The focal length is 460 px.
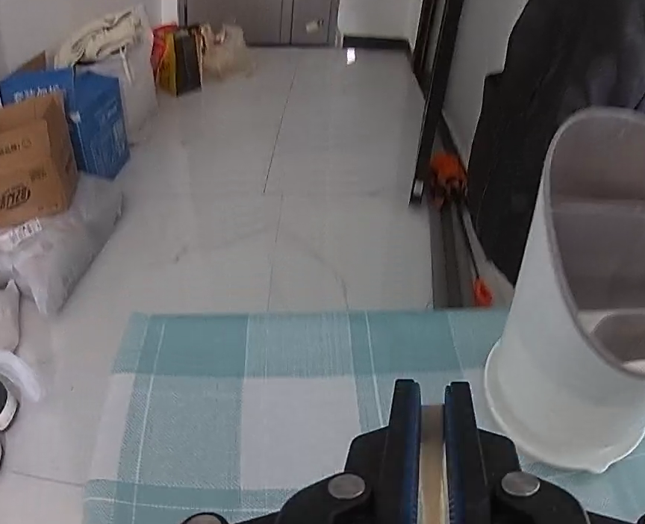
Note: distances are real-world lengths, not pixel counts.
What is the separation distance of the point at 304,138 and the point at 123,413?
126.6cm

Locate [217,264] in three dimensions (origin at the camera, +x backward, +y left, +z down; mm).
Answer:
(-1000, 233, 4)

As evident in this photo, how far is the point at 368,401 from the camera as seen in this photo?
287 millimetres

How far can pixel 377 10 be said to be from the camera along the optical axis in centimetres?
211.6

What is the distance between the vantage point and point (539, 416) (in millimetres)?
200

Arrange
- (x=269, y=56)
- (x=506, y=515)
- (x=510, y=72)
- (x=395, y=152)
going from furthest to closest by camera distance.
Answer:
(x=269, y=56) → (x=395, y=152) → (x=510, y=72) → (x=506, y=515)

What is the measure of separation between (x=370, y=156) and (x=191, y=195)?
53.8 centimetres

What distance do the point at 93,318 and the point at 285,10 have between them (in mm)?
1909

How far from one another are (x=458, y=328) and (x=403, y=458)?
0.263 meters

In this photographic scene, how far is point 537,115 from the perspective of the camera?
1.379ft

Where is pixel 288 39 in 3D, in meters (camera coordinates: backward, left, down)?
(-2.260, 0.231, -1.178)

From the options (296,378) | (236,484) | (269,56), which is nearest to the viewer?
(236,484)

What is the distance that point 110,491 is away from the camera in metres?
0.231

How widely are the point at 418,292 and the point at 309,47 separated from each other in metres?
1.745

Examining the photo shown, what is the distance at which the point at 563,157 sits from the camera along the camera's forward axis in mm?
203

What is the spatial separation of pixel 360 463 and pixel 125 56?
139.9 centimetres

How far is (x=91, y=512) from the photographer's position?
0.220 m

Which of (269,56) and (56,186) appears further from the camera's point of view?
(269,56)

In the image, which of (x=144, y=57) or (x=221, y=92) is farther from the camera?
(x=221, y=92)

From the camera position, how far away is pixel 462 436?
8.9cm

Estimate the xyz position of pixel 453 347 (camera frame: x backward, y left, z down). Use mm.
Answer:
(-319, -94, 62)

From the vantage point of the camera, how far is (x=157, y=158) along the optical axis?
1338 mm

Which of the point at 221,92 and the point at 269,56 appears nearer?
the point at 221,92
